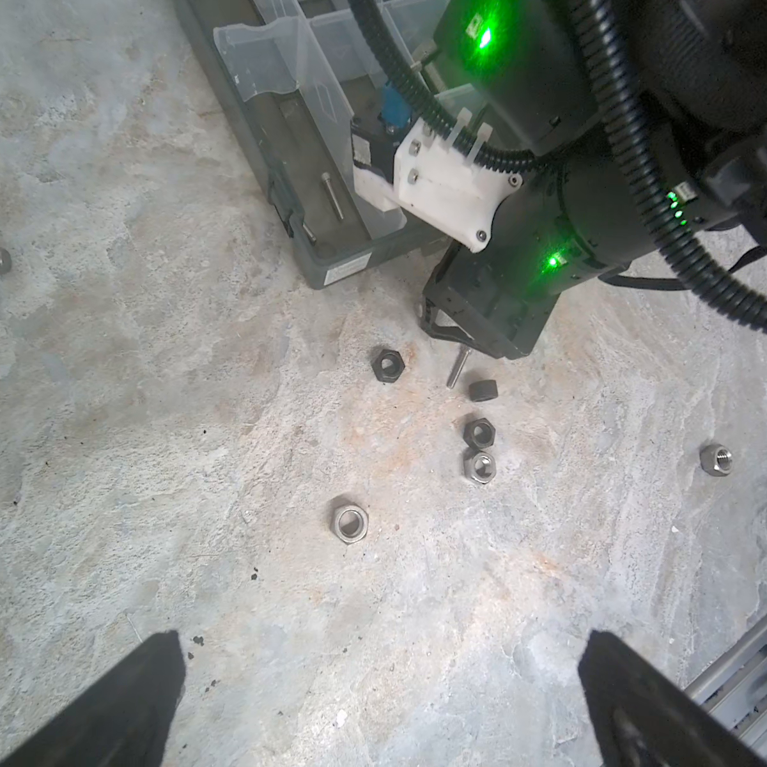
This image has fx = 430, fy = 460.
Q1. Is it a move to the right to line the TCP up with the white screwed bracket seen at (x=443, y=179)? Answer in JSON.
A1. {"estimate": true}

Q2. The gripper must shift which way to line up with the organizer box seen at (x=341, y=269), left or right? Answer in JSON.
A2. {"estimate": "left"}

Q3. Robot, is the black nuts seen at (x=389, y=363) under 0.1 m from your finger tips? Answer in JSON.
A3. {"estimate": false}

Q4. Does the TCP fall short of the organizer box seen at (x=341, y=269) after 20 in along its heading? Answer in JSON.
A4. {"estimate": false}

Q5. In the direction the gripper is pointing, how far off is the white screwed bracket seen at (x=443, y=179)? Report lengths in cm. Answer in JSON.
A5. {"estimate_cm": 17.1}

